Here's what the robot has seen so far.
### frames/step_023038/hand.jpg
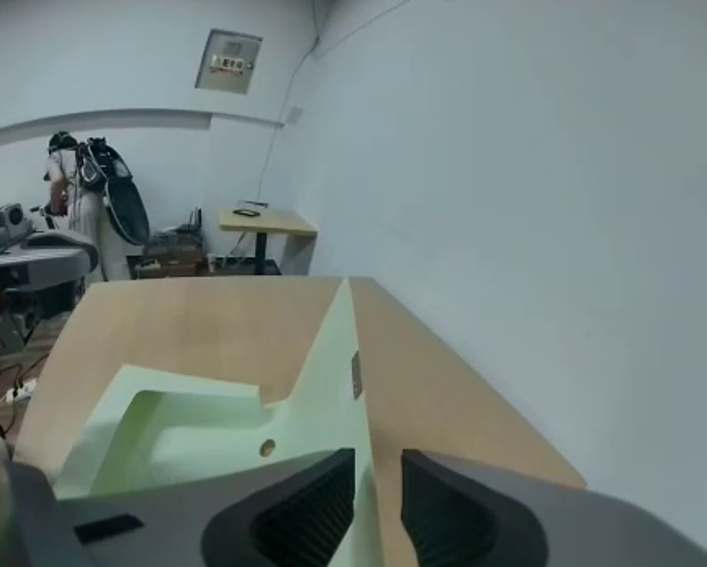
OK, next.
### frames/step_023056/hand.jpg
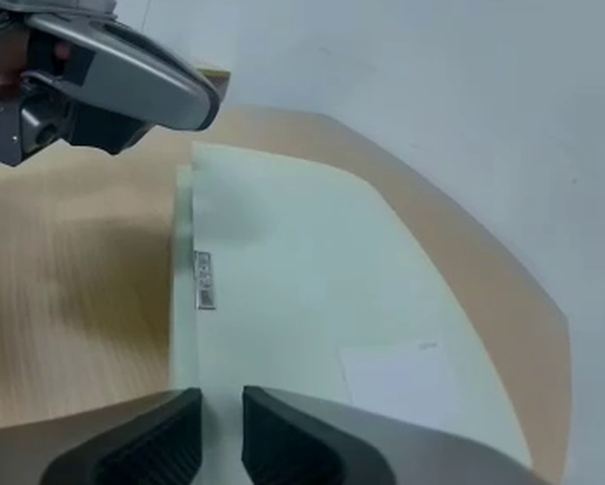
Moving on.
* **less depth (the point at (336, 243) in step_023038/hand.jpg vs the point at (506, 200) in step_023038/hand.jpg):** The point at (506, 200) in step_023038/hand.jpg
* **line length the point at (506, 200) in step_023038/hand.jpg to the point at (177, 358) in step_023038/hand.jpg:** 871mm
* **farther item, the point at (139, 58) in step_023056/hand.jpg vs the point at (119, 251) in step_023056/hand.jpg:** The point at (119, 251) in step_023056/hand.jpg
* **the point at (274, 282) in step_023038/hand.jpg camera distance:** 822mm
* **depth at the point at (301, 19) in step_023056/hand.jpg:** 975mm
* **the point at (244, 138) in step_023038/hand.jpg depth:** 2142mm
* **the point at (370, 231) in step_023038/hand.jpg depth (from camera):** 1146mm
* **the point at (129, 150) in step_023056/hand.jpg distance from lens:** 340mm
